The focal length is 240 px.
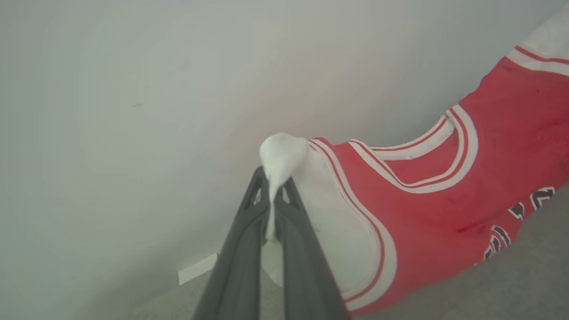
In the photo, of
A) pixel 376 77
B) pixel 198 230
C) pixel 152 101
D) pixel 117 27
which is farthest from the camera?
pixel 198 230

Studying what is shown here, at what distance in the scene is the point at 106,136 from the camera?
30.3 centimetres

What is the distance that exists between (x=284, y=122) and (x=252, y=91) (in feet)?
0.23

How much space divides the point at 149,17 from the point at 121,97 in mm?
101

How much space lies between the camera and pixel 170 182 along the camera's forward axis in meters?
0.37

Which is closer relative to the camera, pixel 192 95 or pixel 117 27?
pixel 117 27

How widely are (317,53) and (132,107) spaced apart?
0.825 ft

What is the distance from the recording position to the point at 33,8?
211 millimetres

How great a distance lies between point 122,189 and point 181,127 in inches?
5.57

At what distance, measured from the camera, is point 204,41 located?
274 millimetres

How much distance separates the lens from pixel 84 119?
28.3cm

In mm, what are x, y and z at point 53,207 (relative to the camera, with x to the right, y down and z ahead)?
(-349, 72, 339)

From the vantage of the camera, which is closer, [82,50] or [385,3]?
[82,50]

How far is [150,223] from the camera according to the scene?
409mm

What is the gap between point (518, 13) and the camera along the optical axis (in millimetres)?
374

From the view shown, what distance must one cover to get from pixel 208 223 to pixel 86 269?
218 mm

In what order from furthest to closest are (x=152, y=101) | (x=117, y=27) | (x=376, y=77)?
1. (x=376, y=77)
2. (x=152, y=101)
3. (x=117, y=27)

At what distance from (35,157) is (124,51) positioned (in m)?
0.19

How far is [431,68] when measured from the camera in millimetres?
388

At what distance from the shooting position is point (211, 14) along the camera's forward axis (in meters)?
0.26

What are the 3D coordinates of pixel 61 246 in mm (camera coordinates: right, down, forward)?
(-376, 146, 380)

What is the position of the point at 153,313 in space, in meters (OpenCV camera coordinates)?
(-0.145, 0.170, 0.257)

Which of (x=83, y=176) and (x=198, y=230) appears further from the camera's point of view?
(x=198, y=230)
